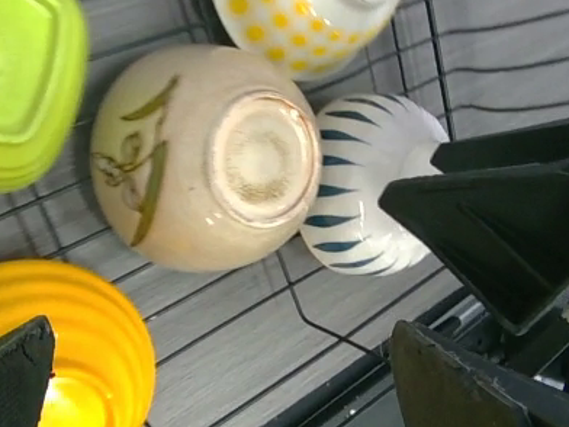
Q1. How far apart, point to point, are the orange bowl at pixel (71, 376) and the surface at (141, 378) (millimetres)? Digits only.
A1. 45

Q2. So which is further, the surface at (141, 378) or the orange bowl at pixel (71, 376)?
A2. surface at (141, 378)

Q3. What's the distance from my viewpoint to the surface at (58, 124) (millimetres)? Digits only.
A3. 224

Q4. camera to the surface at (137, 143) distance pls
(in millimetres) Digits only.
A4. 242

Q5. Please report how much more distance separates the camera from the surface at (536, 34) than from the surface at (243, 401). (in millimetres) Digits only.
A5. 148

